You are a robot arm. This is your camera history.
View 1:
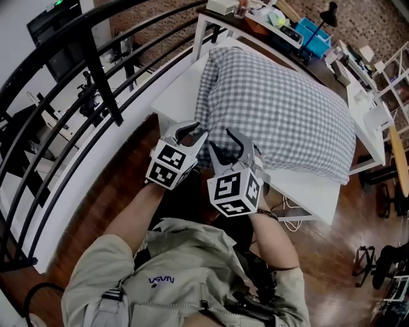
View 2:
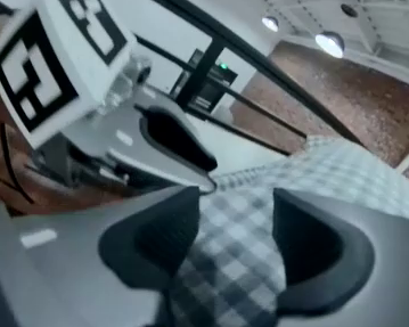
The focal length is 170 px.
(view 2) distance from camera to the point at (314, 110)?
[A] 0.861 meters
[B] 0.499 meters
A

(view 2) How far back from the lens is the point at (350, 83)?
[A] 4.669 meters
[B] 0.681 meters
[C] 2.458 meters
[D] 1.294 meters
C

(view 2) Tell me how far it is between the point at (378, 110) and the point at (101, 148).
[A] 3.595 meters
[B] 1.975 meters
A

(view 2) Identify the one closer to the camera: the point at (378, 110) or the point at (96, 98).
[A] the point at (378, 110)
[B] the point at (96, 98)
B

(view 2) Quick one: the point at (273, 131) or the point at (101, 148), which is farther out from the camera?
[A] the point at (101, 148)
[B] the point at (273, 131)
B

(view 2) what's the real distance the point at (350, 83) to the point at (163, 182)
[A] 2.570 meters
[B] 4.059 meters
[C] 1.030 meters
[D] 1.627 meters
B

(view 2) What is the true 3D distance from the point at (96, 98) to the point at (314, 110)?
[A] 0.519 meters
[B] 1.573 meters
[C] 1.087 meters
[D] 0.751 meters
C

